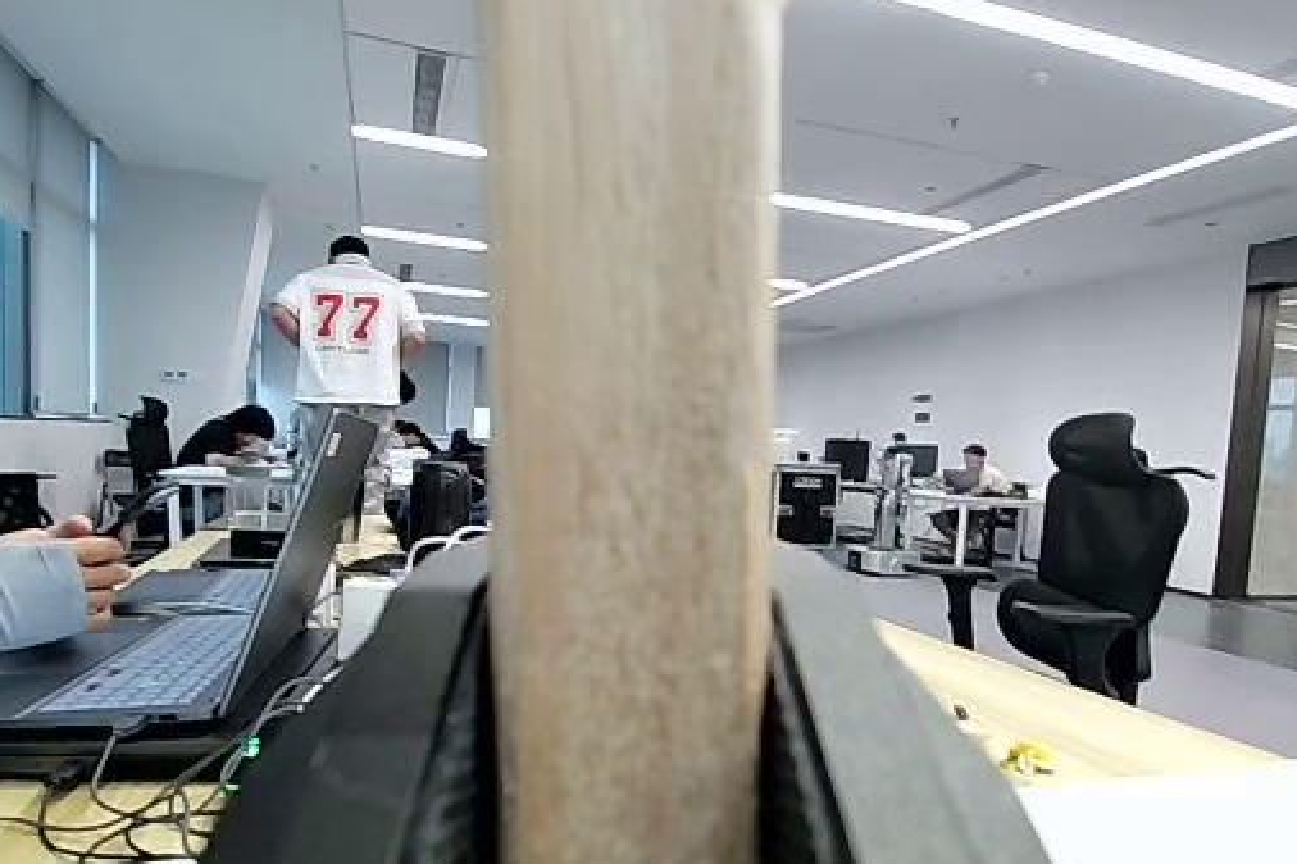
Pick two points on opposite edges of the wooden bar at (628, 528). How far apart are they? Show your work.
Actual size ≈ 2.2 cm
Endpoints: (498, 528), (765, 528)
Size in pixels = 765 − 498 = 267 px
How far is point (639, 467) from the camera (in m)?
0.06
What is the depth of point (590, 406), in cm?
6.0
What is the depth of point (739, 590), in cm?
6.3
